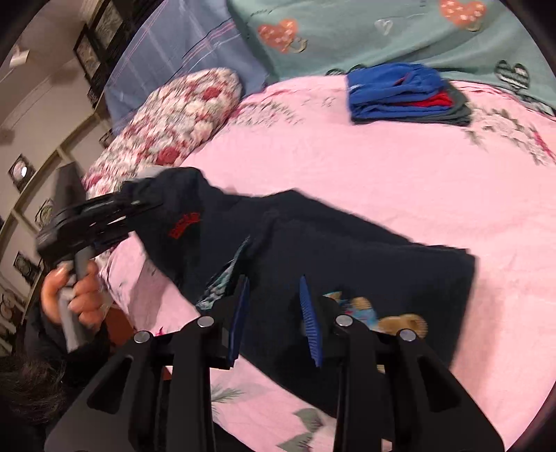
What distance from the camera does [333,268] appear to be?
15.4cm

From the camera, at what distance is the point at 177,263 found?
237 millimetres

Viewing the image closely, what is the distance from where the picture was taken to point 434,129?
0.264 meters

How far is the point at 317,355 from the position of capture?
0.216 ft

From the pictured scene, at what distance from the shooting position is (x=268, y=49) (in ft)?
1.869

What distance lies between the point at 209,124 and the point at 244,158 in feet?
0.938

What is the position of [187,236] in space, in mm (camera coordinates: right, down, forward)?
(-107, 12, 243)

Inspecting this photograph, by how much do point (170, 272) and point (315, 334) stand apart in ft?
0.719

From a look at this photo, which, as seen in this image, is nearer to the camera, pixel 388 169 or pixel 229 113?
pixel 388 169

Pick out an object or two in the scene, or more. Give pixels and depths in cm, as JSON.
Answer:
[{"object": "pink bed", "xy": [382, 173], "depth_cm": 25.7}]

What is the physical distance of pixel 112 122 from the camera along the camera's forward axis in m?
1.133

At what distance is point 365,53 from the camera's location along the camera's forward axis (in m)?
0.433

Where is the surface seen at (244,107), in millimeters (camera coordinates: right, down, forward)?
(-108, -416, 661)

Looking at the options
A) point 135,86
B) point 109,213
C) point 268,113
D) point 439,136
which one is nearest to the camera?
point 109,213

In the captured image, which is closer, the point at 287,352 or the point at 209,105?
the point at 287,352

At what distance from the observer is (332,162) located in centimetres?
31.1

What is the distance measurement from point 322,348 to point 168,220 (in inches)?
9.58

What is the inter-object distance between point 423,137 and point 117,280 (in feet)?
1.987
